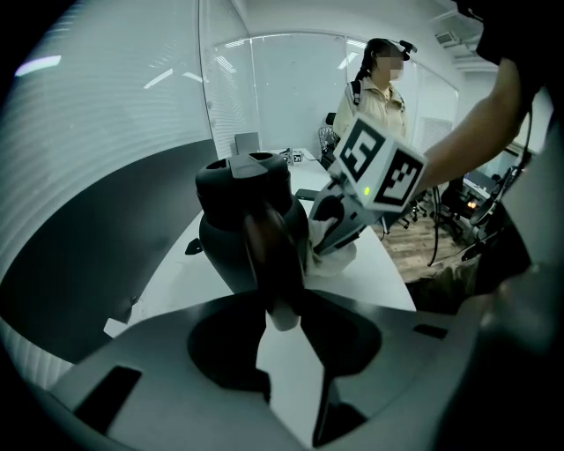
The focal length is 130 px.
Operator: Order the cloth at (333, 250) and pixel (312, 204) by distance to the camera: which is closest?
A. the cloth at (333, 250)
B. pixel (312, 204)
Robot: A
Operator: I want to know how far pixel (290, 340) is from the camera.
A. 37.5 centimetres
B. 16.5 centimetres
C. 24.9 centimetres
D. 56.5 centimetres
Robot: B
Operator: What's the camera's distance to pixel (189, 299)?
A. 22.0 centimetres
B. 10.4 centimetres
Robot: A
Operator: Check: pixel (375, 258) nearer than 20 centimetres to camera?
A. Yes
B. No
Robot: B
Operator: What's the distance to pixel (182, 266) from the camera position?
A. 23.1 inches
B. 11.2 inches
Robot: B
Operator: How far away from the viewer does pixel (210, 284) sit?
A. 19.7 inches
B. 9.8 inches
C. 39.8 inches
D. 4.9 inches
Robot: B
